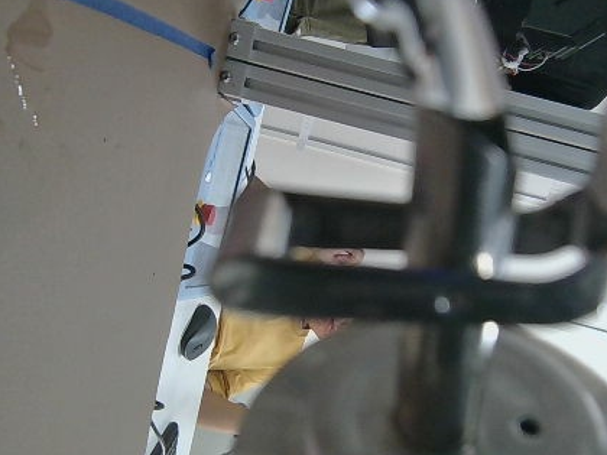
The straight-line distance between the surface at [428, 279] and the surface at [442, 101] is 1.3 inches.
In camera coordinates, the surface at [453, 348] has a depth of 5.0 inches.
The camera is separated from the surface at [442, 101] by 4.7 inches.
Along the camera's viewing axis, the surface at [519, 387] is 5.9 inches out.
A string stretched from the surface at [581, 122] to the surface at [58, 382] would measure 17.7 inches.
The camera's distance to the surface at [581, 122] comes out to 21.8 inches.
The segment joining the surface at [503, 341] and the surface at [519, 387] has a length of 0.6 inches.
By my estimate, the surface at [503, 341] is 6.4 inches from the camera.
